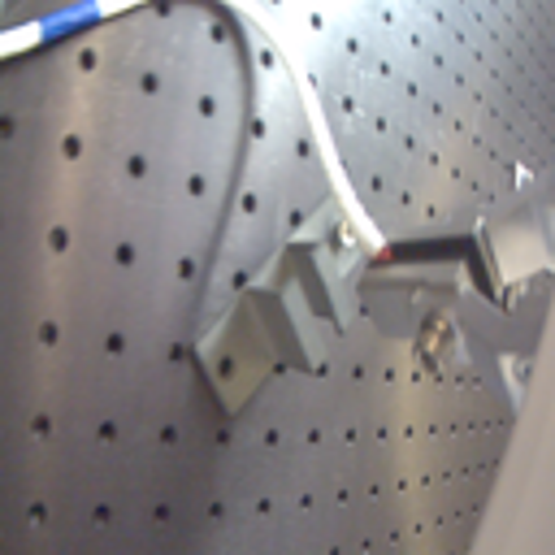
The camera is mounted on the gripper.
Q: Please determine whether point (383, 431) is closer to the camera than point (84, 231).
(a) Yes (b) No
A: (b)
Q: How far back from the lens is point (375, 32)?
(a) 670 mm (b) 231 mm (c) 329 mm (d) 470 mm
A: (b)
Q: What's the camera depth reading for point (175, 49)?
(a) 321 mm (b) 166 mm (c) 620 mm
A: (b)
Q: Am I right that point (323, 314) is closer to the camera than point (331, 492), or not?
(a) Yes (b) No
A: (a)
